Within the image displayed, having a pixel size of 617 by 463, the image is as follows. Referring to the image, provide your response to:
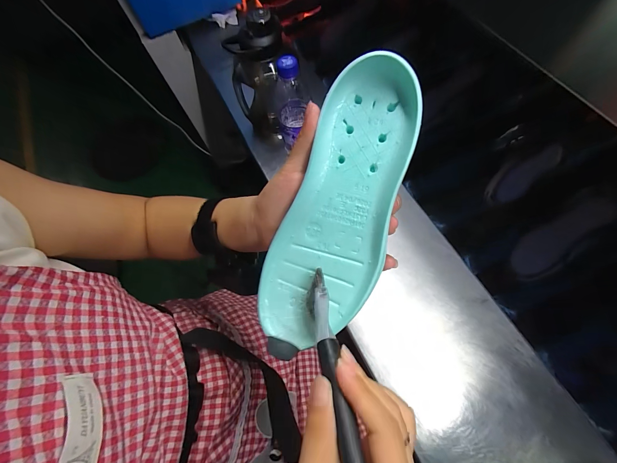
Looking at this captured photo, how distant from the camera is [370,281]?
0.221 m

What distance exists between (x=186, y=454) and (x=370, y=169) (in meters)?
0.327

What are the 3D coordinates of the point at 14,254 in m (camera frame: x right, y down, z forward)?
(-0.193, 0.015, 0.187)

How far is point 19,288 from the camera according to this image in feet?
0.595

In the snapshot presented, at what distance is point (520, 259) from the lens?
20.59 inches

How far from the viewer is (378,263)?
0.218 m

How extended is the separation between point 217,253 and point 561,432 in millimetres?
531

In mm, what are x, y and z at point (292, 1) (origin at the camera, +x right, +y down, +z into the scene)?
(-53, -780, 967)

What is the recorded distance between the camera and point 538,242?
518mm

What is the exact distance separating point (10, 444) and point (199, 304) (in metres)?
0.301

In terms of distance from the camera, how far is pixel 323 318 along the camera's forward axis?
205 mm

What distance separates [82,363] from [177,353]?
0.112m

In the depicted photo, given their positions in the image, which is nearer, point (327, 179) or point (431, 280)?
point (327, 179)

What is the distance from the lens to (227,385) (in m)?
0.335

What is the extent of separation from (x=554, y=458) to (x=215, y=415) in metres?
0.460

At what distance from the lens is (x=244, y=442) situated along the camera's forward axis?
338mm

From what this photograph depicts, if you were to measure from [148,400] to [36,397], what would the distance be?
92 millimetres

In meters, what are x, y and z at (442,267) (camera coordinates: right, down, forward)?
(0.232, 0.063, 0.495)

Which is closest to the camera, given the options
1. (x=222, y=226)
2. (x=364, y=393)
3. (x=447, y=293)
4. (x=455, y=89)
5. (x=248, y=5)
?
(x=364, y=393)

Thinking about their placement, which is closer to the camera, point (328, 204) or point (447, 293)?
point (328, 204)

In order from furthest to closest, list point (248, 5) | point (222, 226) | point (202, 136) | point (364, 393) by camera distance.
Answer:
point (202, 136)
point (248, 5)
point (222, 226)
point (364, 393)

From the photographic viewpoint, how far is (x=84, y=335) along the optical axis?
210 millimetres
